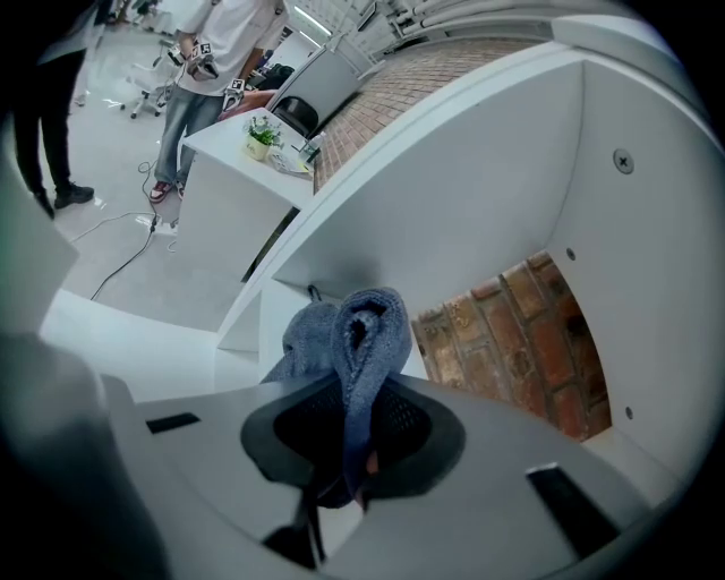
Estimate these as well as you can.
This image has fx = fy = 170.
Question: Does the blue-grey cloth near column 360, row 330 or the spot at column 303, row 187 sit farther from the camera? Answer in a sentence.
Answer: Measured from the camera, the farther of the blue-grey cloth near column 360, row 330 and the spot at column 303, row 187 is the spot at column 303, row 187.

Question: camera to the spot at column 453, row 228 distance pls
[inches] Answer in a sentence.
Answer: The spot at column 453, row 228 is at a depth of 4.1 inches.

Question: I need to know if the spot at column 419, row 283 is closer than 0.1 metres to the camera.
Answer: Nope

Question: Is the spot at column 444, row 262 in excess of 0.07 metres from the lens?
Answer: Yep

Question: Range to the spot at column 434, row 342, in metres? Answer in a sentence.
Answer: Along the camera's viewing axis, the spot at column 434, row 342 is 0.312 metres out.

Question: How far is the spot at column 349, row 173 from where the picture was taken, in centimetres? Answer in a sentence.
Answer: The distance between the lens and the spot at column 349, row 173 is 7.7 centimetres.

